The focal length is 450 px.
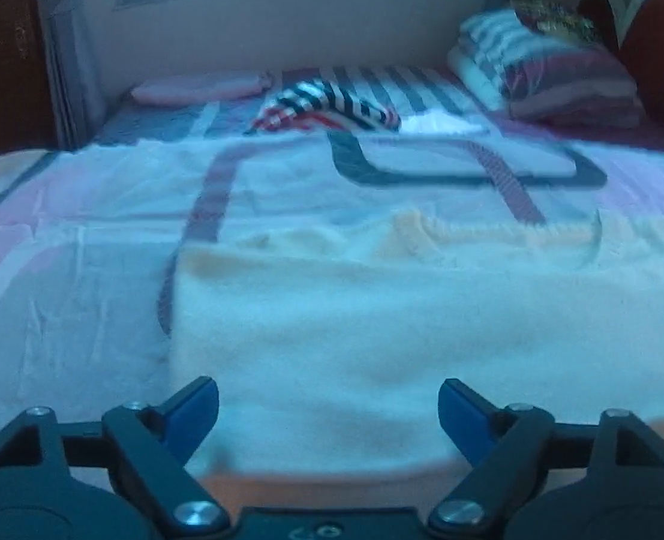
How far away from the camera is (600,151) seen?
0.40 meters

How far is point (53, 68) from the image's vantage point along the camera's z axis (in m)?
1.43

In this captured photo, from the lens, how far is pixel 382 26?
162.0 cm

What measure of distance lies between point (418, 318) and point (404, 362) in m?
0.03

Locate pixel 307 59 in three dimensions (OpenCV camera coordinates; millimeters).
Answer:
(-99, -854, 1672)

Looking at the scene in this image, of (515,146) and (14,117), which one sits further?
(14,117)

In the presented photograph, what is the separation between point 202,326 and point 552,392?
166 mm

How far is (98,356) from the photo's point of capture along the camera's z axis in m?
0.20

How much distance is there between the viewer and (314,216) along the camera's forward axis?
0.985 feet

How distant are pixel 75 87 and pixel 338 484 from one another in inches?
73.89

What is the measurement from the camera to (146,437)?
82mm

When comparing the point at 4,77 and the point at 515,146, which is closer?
the point at 515,146

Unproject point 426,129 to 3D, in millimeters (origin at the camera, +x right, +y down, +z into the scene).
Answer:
(225, -334, 1016)

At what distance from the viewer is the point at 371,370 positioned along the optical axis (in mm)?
191

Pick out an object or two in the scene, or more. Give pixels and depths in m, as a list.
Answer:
- cream knitted garment (450, 327): 0.210 m
- patterned bedspread (17, 292): 0.234 m

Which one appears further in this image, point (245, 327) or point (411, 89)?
point (411, 89)

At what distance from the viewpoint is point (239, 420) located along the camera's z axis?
169 mm

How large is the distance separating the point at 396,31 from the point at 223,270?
1725 millimetres
